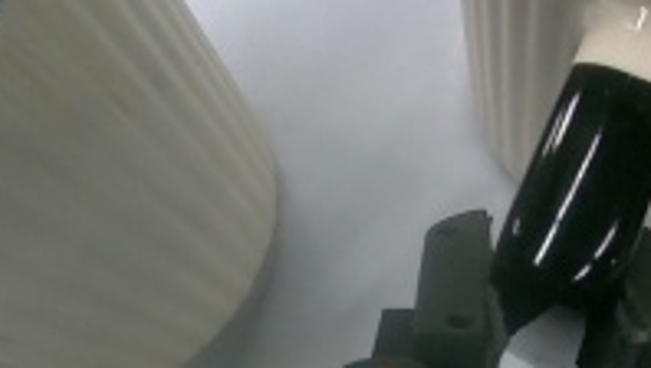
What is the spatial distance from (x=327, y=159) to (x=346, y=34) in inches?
1.40

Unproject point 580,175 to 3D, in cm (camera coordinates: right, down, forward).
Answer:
(2.6, -0.1, 6.9)

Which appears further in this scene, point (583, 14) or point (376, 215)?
point (376, 215)

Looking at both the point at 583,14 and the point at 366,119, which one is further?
the point at 366,119

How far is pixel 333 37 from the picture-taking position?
189 mm

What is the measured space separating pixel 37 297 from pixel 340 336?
2.70 inches

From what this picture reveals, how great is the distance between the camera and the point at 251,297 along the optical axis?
0.543ft

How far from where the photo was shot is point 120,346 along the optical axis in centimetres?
13.1

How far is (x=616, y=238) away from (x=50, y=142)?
6.5 cm

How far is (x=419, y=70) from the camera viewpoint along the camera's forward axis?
180 mm

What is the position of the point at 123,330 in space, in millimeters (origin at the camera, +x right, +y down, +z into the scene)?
(-33, 25, 127)

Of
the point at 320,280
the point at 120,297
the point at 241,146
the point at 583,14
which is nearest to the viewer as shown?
the point at 583,14

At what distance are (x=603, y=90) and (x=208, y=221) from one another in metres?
0.08

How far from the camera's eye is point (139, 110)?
105mm

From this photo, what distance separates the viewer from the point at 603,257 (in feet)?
0.23

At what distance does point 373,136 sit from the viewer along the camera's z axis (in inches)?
6.89

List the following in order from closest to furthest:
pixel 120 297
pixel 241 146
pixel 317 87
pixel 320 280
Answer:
pixel 120 297 < pixel 241 146 < pixel 320 280 < pixel 317 87

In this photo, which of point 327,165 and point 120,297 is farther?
point 327,165

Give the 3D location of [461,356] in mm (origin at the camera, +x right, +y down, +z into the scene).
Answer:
(14, 17, 70)

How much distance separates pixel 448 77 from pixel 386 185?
0.03 metres

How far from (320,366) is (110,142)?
0.08 metres

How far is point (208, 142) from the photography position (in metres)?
0.13

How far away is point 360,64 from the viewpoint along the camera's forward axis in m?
0.18
